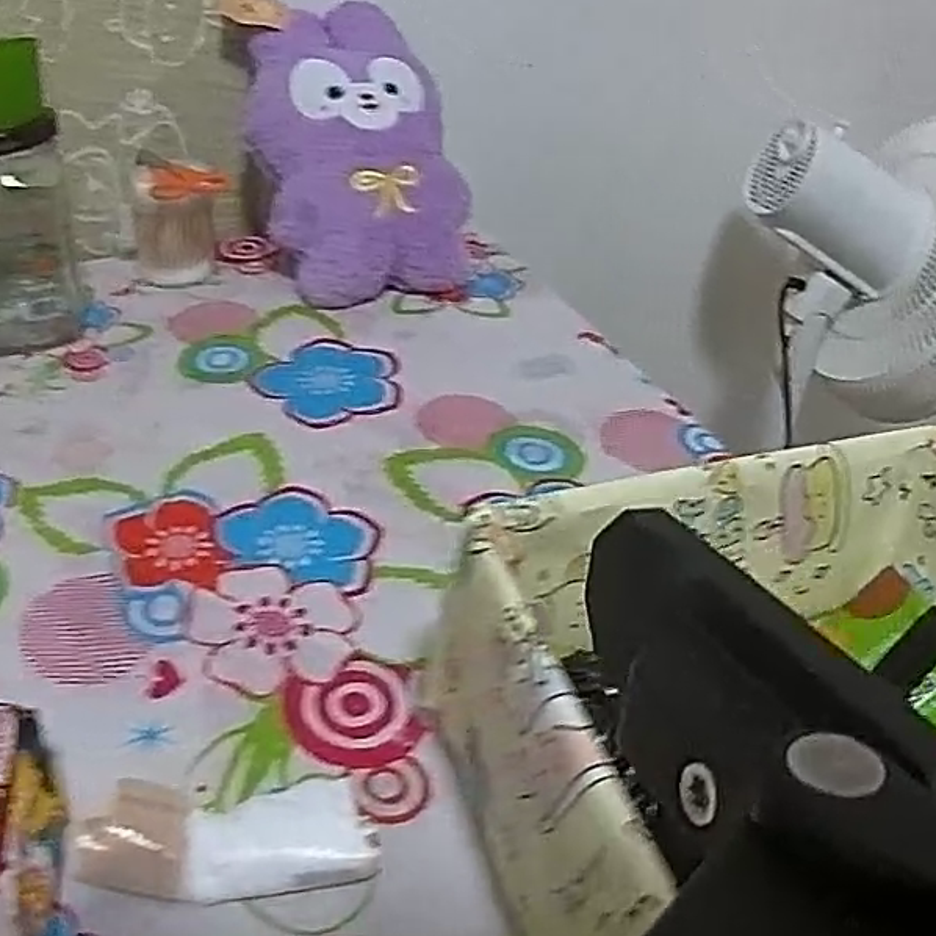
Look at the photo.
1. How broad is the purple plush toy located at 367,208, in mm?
118
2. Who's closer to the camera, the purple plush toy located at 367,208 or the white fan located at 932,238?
purple plush toy
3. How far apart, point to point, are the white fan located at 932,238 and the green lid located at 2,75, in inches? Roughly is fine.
28
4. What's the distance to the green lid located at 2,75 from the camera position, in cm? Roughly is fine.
50
